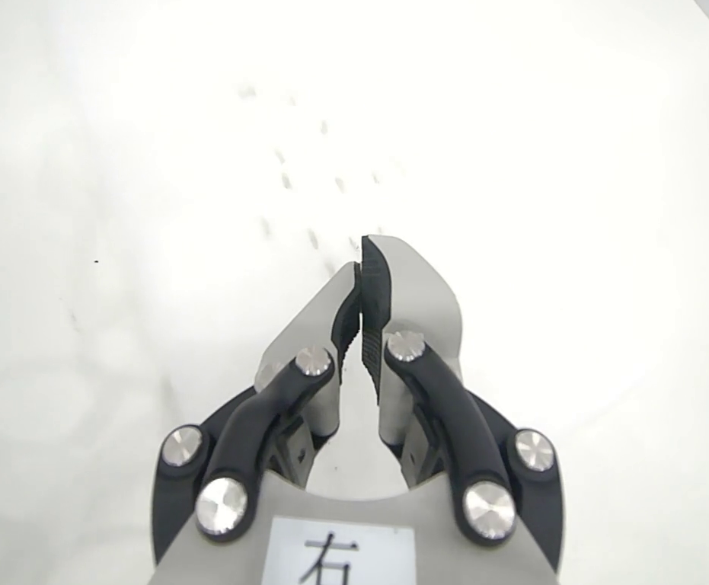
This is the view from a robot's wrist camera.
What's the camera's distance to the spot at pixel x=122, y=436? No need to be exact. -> 15 cm.
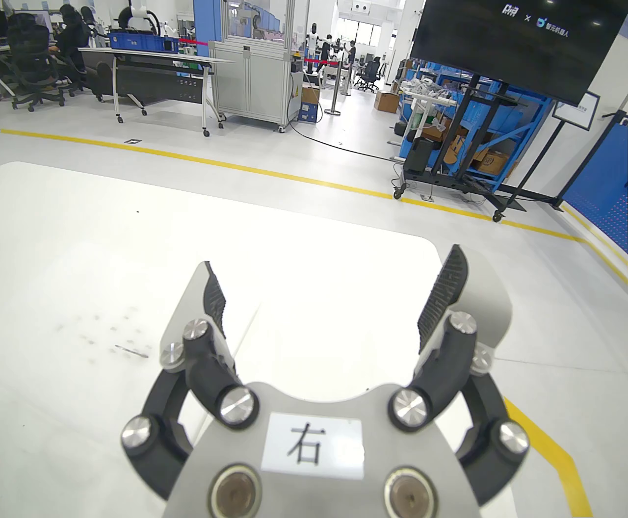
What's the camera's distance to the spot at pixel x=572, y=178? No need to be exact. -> 245 cm.
